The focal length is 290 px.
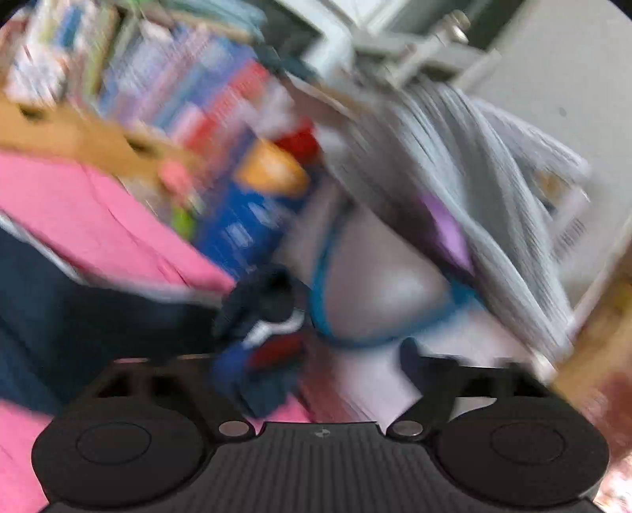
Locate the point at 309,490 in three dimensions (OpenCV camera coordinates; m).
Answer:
(-0.002, 0.036, 0.040)

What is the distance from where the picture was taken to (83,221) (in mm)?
241

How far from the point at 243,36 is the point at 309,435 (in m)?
0.568

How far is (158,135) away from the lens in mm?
412

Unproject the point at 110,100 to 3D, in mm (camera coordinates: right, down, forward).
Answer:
(-354, -290, 343)

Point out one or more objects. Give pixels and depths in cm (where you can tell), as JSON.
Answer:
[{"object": "navy sleeve", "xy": [79, 316]}, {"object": "blue box", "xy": [253, 213]}, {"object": "pink cloth", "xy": [99, 221], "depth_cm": 26.1}, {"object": "white bag", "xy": [387, 284]}]

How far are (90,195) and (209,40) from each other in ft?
1.047

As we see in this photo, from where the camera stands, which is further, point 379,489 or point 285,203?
point 285,203

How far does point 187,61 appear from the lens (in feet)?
1.193

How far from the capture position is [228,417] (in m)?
0.060

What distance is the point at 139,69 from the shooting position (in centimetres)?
33.4

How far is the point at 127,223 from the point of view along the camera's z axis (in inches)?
11.46

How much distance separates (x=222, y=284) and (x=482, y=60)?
56.1 cm

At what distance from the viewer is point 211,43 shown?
0.363 metres

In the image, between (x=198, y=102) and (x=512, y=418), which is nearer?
(x=512, y=418)

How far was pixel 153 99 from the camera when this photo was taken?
0.377 meters

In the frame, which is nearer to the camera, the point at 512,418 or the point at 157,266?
the point at 512,418
